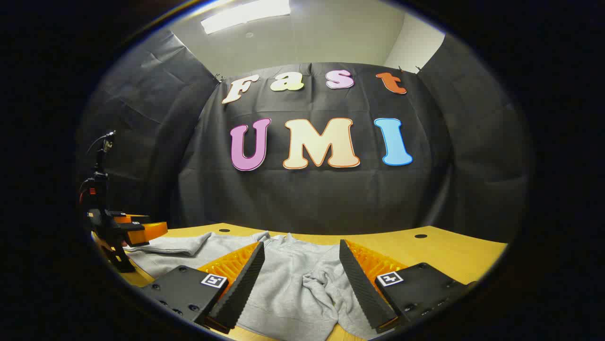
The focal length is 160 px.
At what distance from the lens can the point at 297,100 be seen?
0.760 meters

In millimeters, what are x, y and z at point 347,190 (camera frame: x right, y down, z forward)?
(192, 76, 626)

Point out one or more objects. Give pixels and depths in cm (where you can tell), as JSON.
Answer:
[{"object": "garment", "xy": [293, 265], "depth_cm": 27.1}, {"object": "table", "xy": [449, 251]}]

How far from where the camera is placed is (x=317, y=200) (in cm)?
65.0

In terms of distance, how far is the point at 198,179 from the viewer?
2.653 feet

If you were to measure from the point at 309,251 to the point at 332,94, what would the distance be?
2.762ft

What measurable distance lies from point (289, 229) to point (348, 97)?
0.831 m

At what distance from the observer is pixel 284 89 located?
0.797m

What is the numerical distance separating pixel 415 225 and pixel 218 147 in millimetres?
1183

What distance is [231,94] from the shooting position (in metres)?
0.892

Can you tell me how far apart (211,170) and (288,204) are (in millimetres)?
549

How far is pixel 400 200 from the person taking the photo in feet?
1.809

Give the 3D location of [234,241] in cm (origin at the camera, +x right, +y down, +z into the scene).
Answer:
(-22.2, 24.6, 40.6)

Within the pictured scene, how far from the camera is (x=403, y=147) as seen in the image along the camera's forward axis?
0.582 metres

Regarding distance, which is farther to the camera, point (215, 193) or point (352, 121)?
point (215, 193)

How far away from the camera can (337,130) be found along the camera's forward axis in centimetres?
68.0

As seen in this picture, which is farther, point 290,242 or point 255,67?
point 255,67

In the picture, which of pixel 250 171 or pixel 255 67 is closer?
pixel 250 171
